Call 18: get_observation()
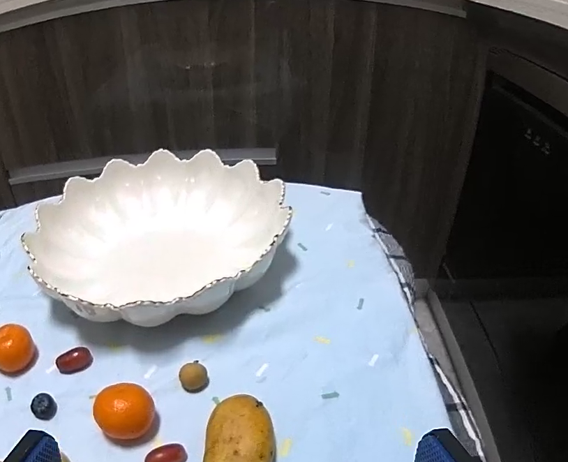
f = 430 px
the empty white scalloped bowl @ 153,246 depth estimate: 48.4 cm
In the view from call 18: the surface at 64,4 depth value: 63.1 cm
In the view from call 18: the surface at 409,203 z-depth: 93.9 cm
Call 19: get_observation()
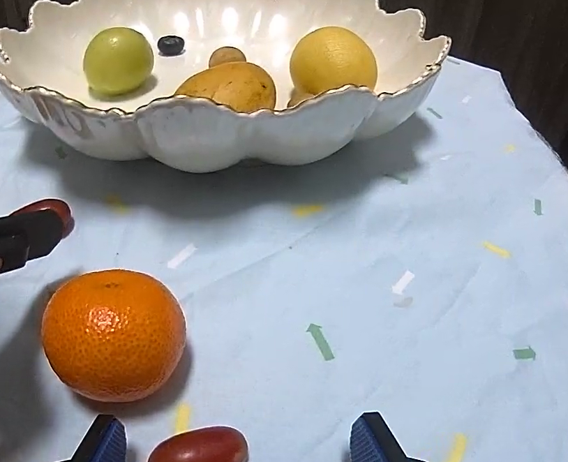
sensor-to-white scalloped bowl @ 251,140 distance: 17.5 cm
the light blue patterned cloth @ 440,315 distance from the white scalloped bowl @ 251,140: 10.6 cm
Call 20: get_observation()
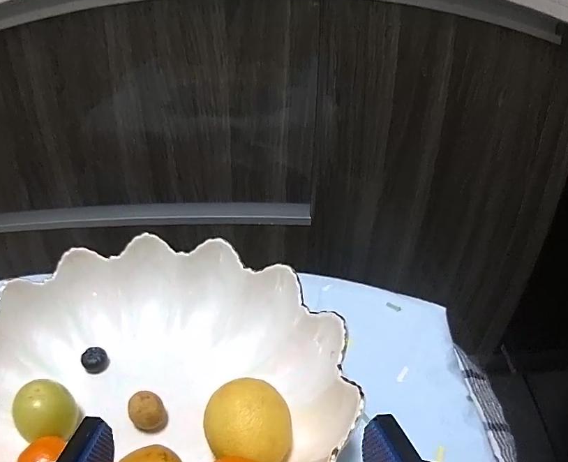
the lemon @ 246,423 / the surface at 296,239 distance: 46.7 cm
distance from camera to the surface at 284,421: 23.2 cm
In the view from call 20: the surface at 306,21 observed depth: 50.2 cm
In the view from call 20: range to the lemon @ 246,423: 22.1 cm
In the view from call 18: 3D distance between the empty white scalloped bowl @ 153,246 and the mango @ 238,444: 28.7 cm
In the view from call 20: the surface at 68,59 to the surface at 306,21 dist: 31.4 cm
